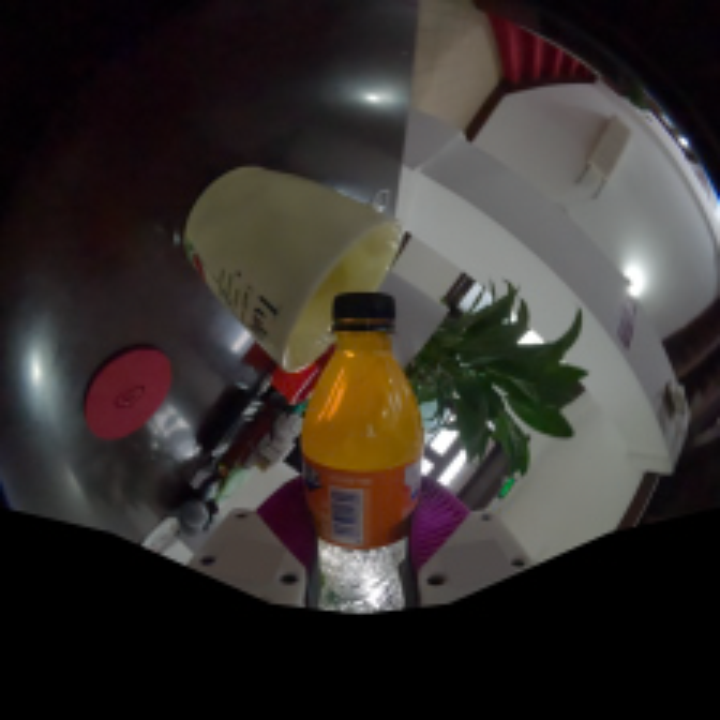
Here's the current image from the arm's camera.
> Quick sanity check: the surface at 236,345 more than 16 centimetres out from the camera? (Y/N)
Y
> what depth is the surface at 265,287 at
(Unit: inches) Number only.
4.0
